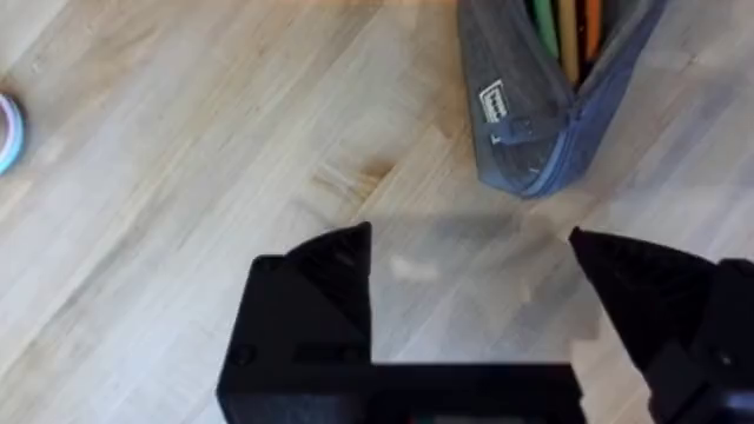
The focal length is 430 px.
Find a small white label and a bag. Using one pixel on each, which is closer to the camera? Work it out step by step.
Small white label: pixel (490, 95), depth ≈ 28.5 cm
Bag: pixel (540, 118), depth ≈ 25.2 cm
Depths: 25.2 < 28.5
Closer to the camera: bag
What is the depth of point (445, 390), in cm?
10.5
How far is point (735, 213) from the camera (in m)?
0.30
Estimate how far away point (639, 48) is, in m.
0.26
